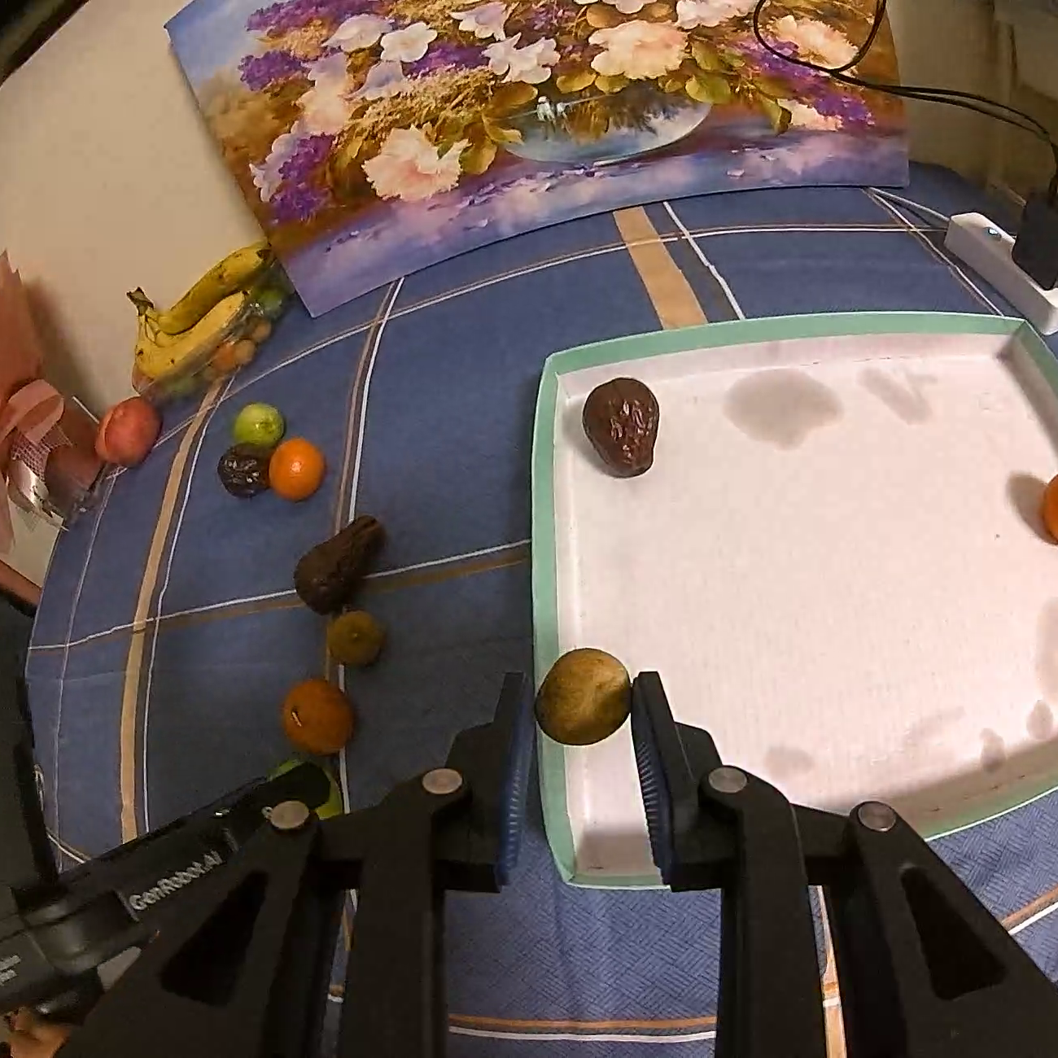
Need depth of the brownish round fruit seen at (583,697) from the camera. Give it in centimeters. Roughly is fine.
11 cm
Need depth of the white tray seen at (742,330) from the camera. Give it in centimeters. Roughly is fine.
22 cm
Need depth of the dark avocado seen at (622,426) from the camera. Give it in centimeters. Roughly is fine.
21 cm
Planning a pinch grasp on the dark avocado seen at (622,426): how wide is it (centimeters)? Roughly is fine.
3 cm
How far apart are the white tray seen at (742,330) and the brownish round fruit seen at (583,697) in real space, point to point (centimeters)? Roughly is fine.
19 cm
